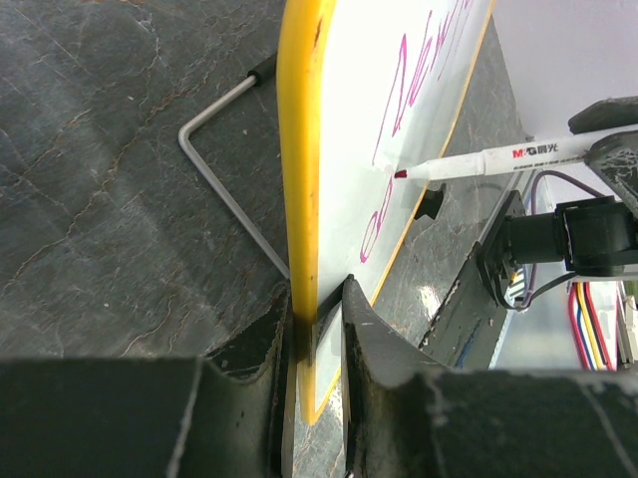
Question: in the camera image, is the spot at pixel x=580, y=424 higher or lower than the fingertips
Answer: lower

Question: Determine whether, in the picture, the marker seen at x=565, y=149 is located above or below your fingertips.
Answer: above

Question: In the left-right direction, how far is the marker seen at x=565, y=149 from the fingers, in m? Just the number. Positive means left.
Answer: -0.088

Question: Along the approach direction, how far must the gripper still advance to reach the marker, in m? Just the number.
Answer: 0.031

